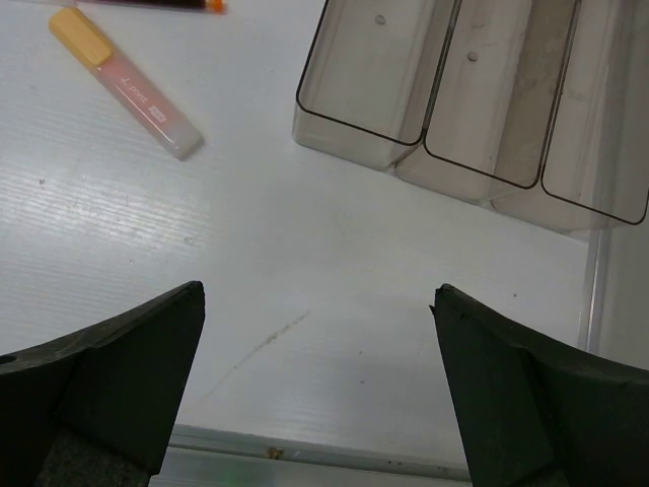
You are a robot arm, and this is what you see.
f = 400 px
(1) What is the distance that the fingertips are from the bins at pixel column 351, row 137?
Solution: ~0.125 meters
